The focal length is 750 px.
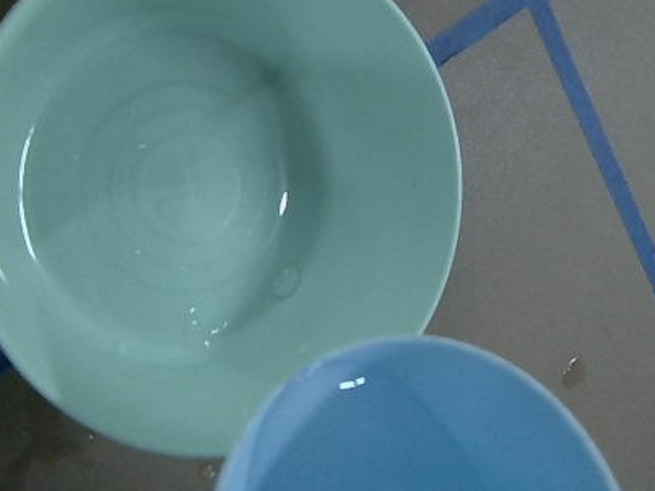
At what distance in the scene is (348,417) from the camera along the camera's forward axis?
0.174m

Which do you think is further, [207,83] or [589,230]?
[589,230]

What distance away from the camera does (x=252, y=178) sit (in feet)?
0.699

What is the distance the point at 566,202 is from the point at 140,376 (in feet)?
0.554

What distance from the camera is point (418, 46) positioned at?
0.615ft

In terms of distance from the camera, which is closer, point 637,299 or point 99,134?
point 99,134

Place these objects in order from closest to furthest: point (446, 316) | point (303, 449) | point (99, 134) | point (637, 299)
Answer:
point (303, 449), point (99, 134), point (446, 316), point (637, 299)

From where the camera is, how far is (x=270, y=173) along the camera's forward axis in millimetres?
216

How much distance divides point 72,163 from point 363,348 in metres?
0.086

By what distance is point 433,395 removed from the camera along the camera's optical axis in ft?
0.593

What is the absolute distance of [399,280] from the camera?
203 mm

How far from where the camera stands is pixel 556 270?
0.909 ft

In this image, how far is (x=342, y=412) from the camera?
6.83 inches

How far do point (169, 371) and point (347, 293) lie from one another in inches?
2.03

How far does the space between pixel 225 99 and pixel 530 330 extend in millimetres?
141

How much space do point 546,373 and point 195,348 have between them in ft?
0.452

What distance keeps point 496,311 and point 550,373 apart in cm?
3.6

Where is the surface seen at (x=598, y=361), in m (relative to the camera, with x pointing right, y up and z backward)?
(0.105, -0.045, -0.291)

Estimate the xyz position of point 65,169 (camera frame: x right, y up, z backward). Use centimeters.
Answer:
(-6.5, 1.9, -18.9)

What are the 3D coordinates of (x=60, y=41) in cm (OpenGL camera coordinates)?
(-6.1, 4.7, -17.1)

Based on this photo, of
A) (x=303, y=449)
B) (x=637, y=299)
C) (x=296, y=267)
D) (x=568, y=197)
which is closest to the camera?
(x=303, y=449)

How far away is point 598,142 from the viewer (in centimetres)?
28.4

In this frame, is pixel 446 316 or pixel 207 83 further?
pixel 446 316
